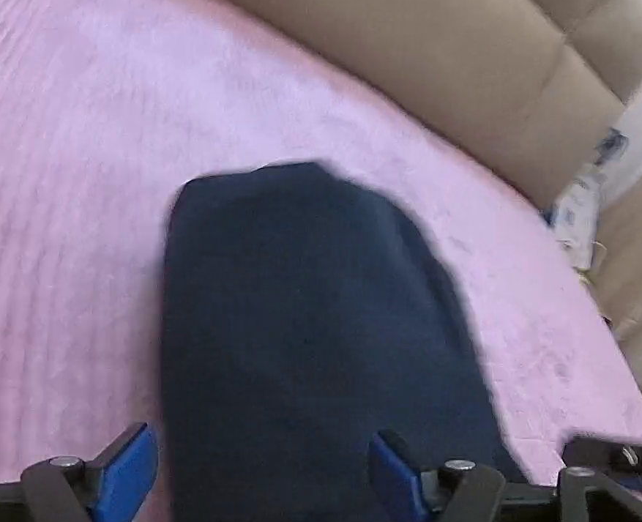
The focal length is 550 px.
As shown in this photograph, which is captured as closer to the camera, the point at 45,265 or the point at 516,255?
the point at 45,265

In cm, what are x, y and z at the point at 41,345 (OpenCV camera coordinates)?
(-13.5, 4.0, 24.1)

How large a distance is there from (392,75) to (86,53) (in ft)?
1.972

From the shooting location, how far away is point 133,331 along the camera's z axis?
0.285m

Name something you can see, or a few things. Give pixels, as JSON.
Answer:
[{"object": "navy garment", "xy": [306, 344]}]

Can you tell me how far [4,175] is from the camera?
29.3 centimetres

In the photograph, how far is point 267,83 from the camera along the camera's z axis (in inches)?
25.57

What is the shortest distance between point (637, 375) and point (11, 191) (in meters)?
1.619

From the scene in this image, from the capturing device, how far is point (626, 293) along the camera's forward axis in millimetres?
1532

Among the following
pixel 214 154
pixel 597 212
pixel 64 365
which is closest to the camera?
pixel 64 365

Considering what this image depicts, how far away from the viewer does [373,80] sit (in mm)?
925

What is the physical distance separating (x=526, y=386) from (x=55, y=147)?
514 millimetres

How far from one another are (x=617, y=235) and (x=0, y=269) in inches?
70.80

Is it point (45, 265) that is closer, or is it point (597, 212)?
point (45, 265)

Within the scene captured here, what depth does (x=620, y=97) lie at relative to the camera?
3.760 feet

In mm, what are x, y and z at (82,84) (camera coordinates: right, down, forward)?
(-190, -148, 404)

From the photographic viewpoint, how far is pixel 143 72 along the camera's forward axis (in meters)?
0.481

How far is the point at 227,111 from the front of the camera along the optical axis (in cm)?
53.0
